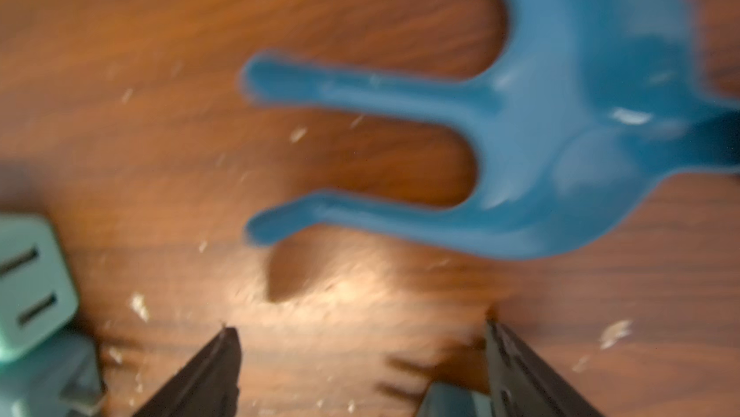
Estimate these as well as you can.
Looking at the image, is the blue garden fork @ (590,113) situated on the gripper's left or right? The answer is right.
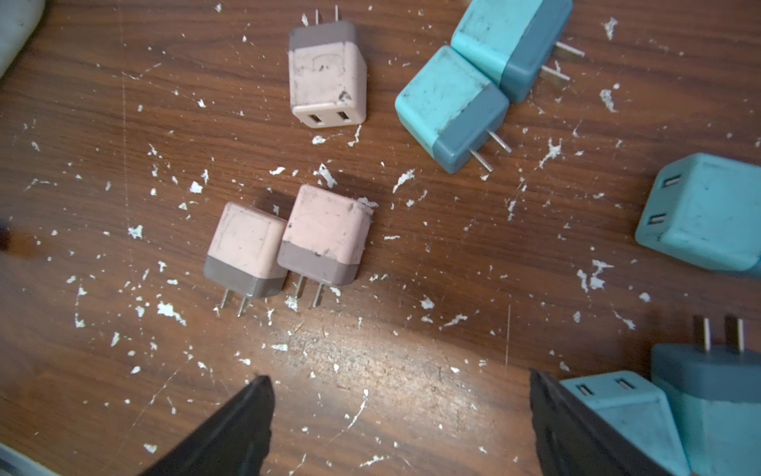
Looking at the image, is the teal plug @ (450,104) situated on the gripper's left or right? The answer is right.
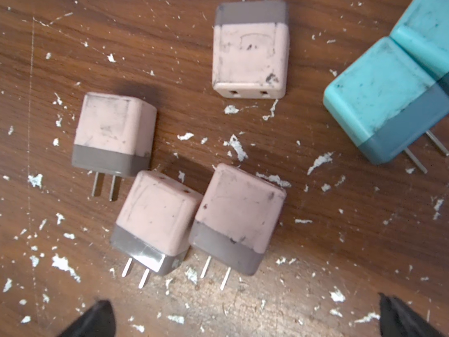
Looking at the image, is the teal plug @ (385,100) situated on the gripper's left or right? The answer is right.
